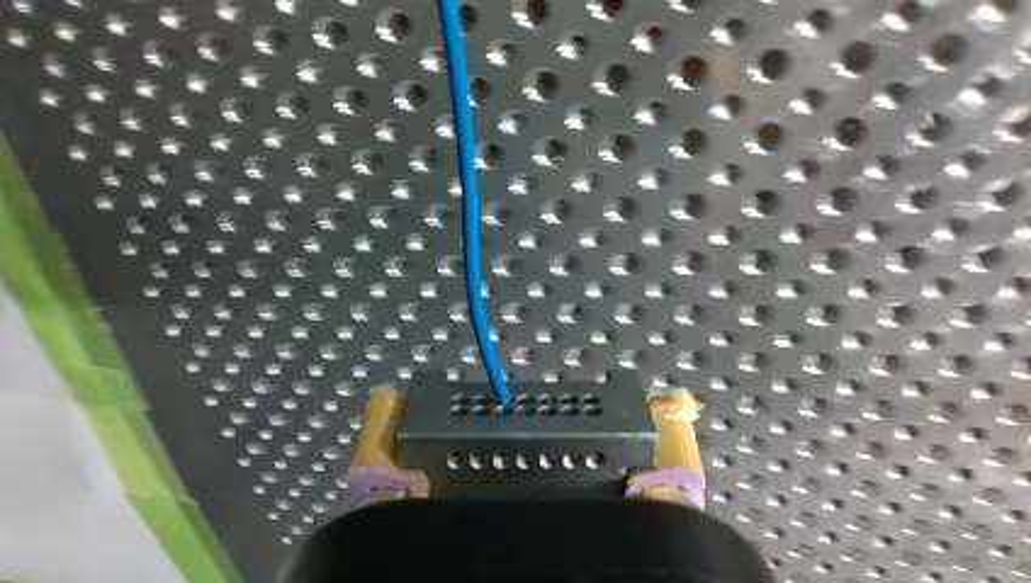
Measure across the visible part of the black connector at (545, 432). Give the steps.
Actual size ≈ 4.0 cm
Edges: (397, 432), (655, 432)
Size in the image = 655 − 397 = 258 px
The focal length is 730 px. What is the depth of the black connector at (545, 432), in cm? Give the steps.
Distance from the camera = focal length × actual size ÷ size in the image = 730 × 4.0 ÷ 258 = 11.3 cm
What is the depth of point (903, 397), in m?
0.242
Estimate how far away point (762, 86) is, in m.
0.192
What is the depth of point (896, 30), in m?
0.177
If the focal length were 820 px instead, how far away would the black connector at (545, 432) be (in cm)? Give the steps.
Distance from the camera = focal length × actual size ÷ size in the image = 820 × 4.0 ÷ 258 = 12.7 cm
